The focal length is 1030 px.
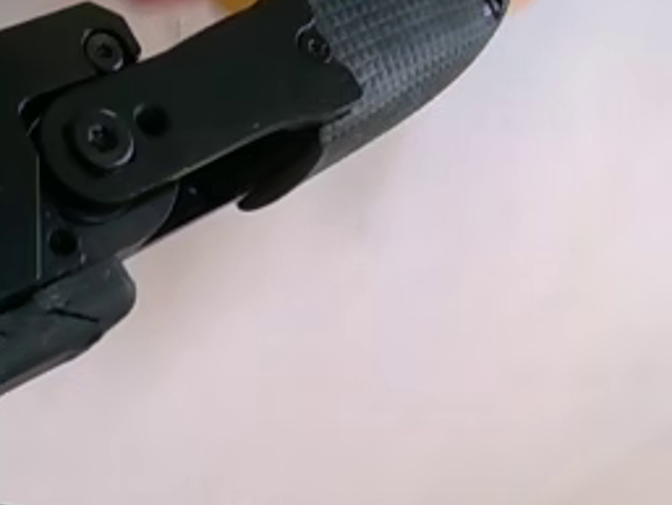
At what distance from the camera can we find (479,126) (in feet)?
1.351

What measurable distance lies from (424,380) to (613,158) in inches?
5.35

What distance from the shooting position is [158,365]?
1.223 ft

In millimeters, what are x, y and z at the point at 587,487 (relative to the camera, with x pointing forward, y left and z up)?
(822, -194, -185)

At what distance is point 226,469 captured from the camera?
453 mm

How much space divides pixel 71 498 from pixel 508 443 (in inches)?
13.19

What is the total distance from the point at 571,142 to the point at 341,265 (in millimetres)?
124

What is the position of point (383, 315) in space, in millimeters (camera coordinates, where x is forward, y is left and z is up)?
(454, -19, -28)

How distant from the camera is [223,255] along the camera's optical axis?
1.174 ft

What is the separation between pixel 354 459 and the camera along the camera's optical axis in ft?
1.732

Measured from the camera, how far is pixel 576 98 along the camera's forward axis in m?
0.445

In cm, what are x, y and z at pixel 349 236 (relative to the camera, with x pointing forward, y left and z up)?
(40.2, -0.4, 0.5)

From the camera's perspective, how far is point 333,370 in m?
0.456

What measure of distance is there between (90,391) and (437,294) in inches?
7.03

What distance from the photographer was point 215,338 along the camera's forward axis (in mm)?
386

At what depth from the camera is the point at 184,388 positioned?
39.3cm
